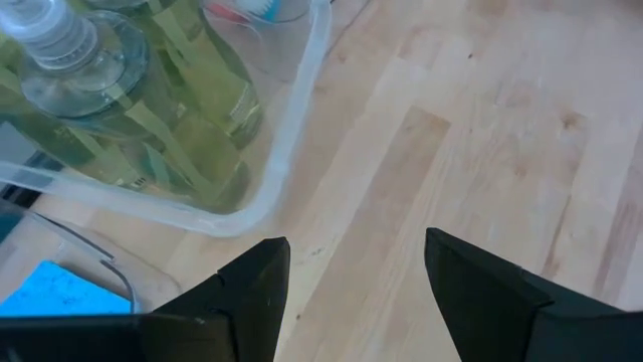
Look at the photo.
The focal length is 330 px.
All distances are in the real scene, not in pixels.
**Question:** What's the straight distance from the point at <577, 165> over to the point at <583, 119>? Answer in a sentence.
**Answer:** distance from the point at <577, 165> to the point at <583, 119> is roughly 5.8 centimeters

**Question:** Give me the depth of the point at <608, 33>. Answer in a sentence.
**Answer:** The range from the camera to the point at <608, 33> is 39.1 centimeters.

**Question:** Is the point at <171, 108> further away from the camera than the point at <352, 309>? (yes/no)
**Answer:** No.

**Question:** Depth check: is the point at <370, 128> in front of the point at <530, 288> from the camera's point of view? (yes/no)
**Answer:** No.

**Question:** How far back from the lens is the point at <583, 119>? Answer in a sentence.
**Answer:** The camera sees the point at <583, 119> at a depth of 36.0 centimeters.

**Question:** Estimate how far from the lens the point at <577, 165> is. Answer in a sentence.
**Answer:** From where the picture was taken, the point at <577, 165> is about 34.5 centimeters away.

